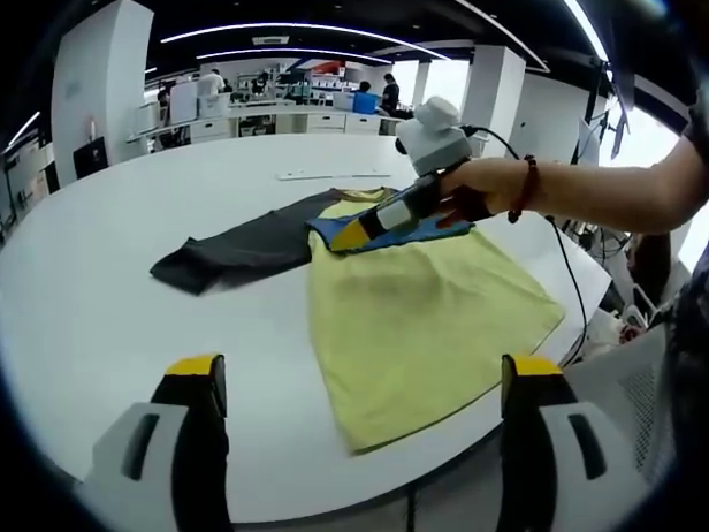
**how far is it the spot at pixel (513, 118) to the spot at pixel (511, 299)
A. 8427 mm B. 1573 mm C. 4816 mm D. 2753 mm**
C

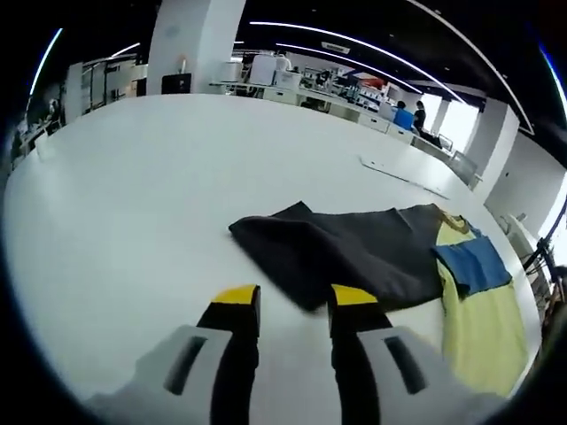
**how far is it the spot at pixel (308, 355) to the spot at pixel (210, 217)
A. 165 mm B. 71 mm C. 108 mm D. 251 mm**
A

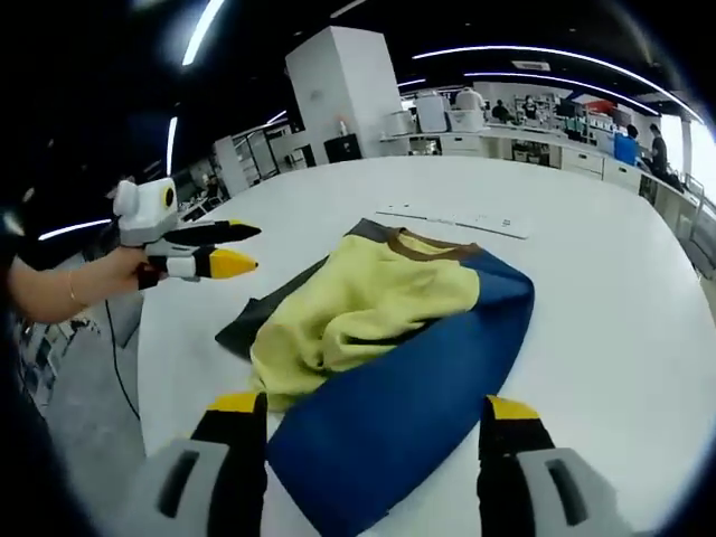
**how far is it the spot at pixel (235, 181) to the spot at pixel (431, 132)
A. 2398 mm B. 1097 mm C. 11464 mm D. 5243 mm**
D

